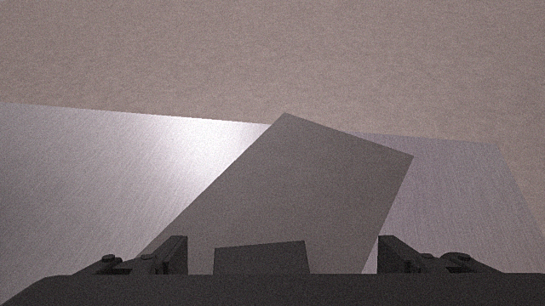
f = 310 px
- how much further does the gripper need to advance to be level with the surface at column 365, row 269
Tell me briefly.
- 17.4 centimeters.
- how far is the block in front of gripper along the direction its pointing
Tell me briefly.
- 15.3 centimeters more.
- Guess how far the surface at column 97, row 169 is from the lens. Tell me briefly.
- Depth: 47.3 centimeters.
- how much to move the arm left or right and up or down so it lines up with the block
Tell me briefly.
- The move is 1.1 centimeters left and 6.7 centimeters down.
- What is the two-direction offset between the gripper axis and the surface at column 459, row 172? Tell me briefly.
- 26.7 centimeters right and 0.3 centimeters up.
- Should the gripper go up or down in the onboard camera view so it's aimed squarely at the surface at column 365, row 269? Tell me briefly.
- Down, as the camera sees it.
